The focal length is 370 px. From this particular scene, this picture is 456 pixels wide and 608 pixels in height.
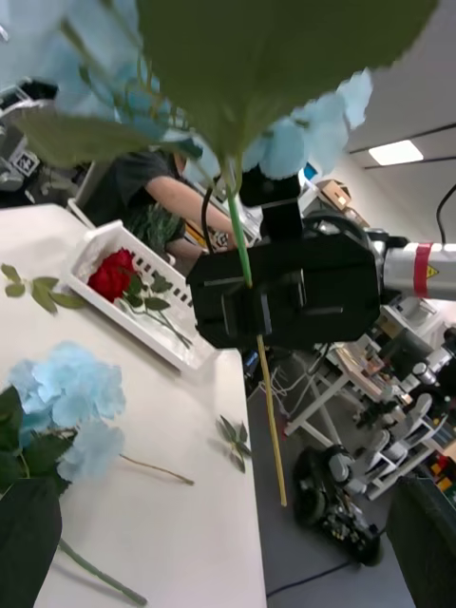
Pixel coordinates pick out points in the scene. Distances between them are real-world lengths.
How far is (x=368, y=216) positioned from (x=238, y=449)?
206.92 inches

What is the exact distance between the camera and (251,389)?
134.4cm

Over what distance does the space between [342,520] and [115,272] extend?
2.147 meters

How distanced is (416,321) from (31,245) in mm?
5369

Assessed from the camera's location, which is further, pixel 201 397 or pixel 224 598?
pixel 201 397

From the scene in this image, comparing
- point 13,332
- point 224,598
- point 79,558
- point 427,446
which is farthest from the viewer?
point 427,446

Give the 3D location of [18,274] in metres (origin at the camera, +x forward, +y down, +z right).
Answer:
(0.671, -0.055, -0.376)

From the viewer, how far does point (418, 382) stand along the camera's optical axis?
2.183 meters

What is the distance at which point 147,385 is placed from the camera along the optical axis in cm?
69.4

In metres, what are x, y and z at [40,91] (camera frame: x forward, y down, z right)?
(1.936, -1.119, -0.974)

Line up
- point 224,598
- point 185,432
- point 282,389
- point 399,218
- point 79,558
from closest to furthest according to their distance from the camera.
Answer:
point 79,558, point 224,598, point 185,432, point 282,389, point 399,218

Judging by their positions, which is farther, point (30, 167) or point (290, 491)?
point (290, 491)

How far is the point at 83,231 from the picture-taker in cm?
105.4

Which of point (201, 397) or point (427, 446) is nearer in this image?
point (201, 397)

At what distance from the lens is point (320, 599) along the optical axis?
5.670 ft

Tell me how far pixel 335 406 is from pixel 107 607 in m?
4.261

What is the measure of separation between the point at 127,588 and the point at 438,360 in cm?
216.8

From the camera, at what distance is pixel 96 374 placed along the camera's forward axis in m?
0.423

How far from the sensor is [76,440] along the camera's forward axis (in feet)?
1.251

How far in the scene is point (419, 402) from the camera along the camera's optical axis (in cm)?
218.6

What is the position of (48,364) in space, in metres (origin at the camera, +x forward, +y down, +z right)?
(0.410, 0.067, -0.196)

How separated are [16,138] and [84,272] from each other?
63.20 inches

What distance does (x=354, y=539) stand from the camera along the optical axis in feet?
7.163
